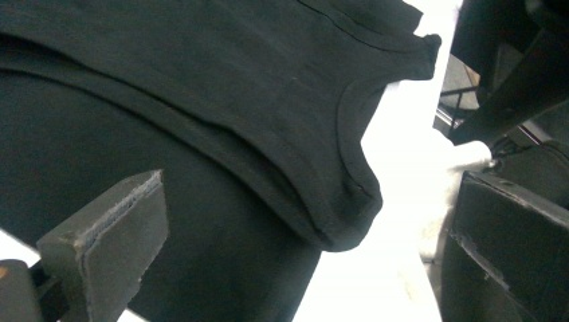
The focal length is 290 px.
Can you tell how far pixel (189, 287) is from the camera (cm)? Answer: ~13.7 cm
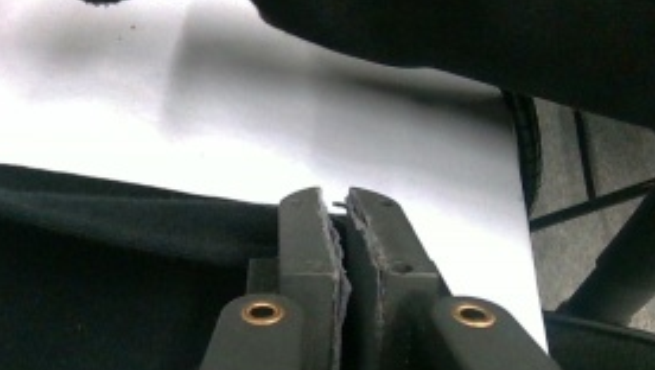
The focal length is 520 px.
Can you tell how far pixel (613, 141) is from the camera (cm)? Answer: ~125.2 cm
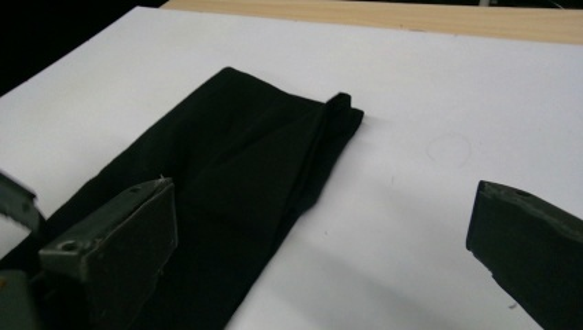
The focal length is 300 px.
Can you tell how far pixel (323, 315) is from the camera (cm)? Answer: ~17.0 cm
